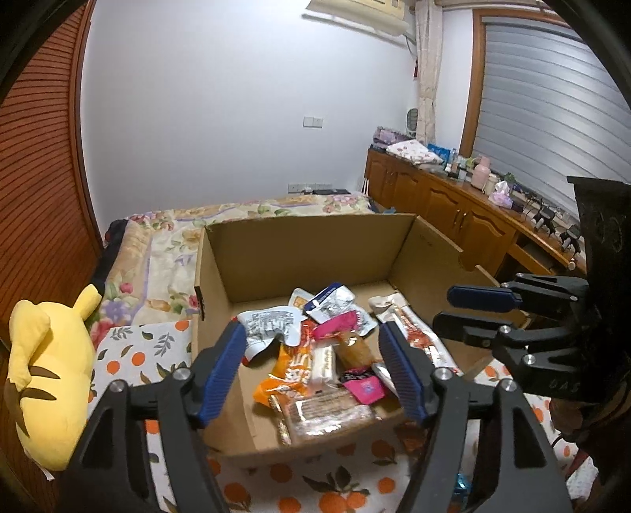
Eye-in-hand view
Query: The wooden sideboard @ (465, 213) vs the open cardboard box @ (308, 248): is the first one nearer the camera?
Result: no
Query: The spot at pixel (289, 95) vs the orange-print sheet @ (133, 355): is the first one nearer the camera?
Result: no
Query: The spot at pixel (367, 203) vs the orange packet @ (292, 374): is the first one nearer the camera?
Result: no
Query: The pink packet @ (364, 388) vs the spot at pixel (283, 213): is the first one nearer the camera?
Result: yes
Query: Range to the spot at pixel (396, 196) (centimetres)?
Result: around 190.3 centimetres
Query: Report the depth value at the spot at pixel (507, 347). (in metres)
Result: around 0.092 metres
